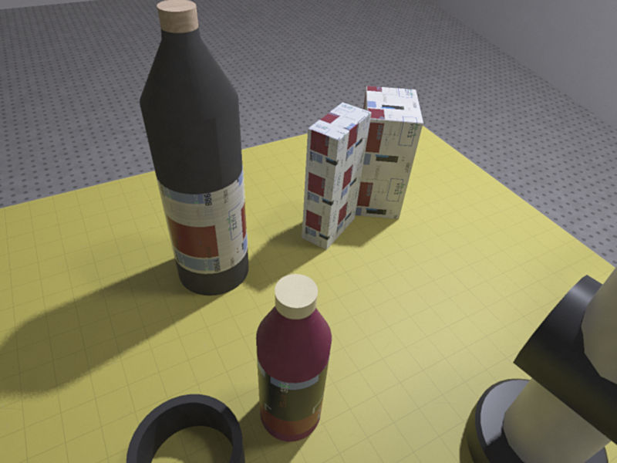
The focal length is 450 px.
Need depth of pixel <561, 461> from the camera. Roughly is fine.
0.35 meters
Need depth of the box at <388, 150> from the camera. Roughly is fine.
0.58 meters
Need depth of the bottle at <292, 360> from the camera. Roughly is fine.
0.32 meters
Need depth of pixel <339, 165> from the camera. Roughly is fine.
0.52 meters
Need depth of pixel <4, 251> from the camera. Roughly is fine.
0.57 meters
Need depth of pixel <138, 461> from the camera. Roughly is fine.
0.36 meters
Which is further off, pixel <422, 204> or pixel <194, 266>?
pixel <422, 204>
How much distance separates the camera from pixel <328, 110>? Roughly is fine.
2.76 meters
